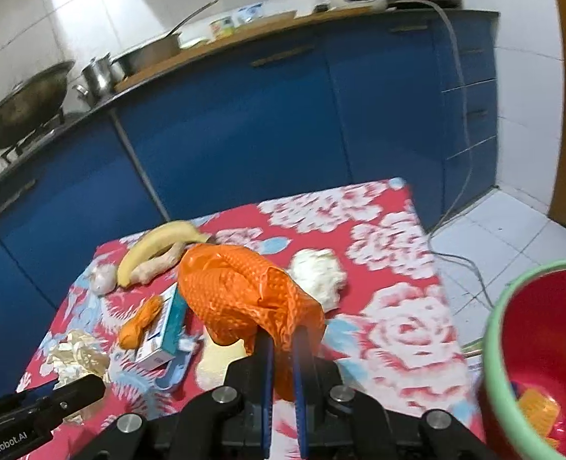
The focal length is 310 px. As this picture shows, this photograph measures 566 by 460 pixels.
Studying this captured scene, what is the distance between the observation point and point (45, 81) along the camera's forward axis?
0.538 meters

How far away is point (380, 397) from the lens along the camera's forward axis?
0.643ft

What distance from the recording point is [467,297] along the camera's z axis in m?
0.820

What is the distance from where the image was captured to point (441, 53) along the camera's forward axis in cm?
73.5

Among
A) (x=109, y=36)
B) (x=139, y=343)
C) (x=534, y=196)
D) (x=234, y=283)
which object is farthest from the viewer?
(x=534, y=196)

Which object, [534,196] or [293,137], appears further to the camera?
[534,196]

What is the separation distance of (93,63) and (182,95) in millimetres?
489

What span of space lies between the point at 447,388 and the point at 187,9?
1.204m

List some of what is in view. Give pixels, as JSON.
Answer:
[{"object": "orange mesh bag", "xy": [244, 294]}]

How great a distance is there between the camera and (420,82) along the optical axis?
0.755m

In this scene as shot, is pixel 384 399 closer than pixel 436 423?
No

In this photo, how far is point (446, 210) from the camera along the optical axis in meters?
1.059

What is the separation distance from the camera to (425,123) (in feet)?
2.725

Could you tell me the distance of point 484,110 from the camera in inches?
36.05

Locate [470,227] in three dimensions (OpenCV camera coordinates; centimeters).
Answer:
(71.8, -2.0, 103.5)

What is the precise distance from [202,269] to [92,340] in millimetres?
131

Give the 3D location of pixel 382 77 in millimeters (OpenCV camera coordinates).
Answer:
(255, -400, 705)

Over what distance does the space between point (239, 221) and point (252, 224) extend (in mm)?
25
